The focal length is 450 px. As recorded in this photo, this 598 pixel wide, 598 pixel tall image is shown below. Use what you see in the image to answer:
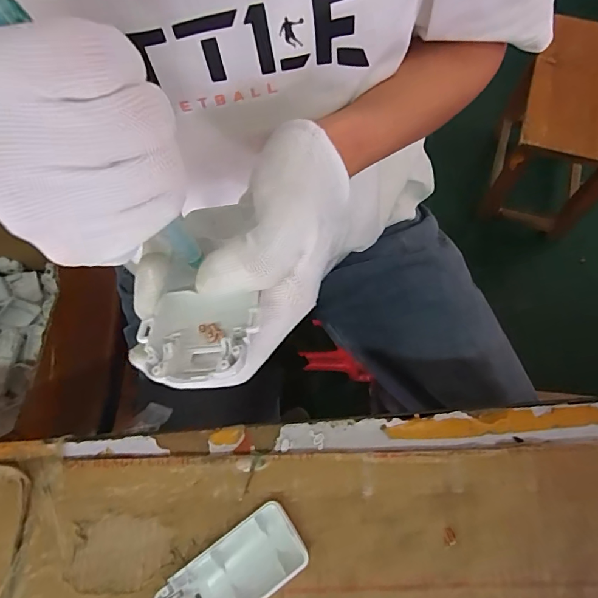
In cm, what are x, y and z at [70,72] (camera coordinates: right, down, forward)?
(-6.7, -6.9, 13.5)

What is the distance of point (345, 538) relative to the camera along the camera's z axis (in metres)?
0.320

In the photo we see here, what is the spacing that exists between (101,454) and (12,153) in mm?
278

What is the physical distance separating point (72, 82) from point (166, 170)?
39 millimetres

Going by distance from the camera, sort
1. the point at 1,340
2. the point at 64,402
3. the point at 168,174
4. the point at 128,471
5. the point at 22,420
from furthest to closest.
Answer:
the point at 1,340, the point at 64,402, the point at 22,420, the point at 128,471, the point at 168,174

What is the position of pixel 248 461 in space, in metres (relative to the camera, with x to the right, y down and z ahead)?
(-0.033, 0.114, 0.342)

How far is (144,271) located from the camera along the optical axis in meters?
0.207

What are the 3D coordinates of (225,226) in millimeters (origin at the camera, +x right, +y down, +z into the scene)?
(-37, -40, 237)

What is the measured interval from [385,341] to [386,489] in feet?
0.725

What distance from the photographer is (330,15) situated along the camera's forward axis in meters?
0.205

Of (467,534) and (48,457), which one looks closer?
(467,534)

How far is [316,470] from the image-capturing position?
0.334 m

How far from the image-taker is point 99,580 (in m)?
0.335

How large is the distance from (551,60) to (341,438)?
0.809m

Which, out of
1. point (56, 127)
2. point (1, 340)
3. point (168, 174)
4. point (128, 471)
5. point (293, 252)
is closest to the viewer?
point (56, 127)

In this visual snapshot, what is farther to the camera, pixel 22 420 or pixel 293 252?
pixel 22 420

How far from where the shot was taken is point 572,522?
0.989ft

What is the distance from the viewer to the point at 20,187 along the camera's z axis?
149 millimetres

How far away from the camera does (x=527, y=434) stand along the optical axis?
1.072 ft

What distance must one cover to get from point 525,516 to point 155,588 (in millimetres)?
253

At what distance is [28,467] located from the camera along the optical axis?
1.187 ft

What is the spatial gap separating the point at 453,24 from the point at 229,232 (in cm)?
21.1
